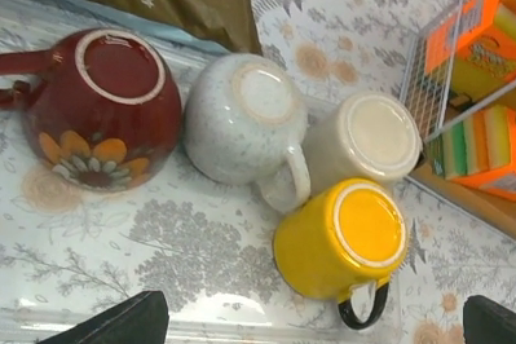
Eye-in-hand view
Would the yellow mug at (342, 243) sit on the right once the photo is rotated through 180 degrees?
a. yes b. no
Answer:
b
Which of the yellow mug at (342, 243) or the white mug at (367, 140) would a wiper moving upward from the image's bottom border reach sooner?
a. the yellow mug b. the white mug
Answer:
a
